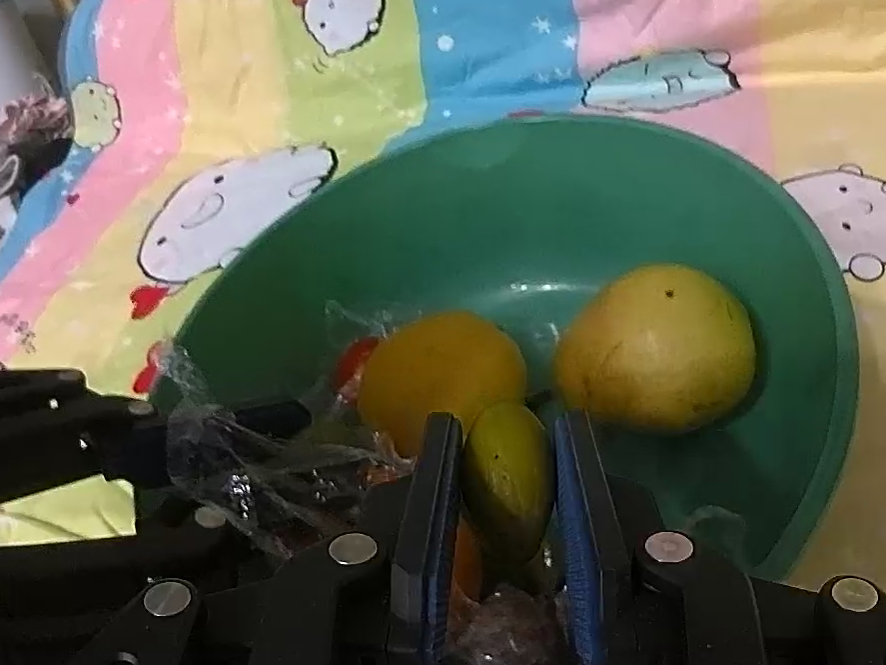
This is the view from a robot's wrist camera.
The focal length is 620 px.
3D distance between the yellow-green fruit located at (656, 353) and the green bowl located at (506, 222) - 0.094 m
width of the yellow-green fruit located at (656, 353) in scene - 0.062 m
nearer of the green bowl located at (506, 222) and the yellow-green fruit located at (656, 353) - The yellow-green fruit
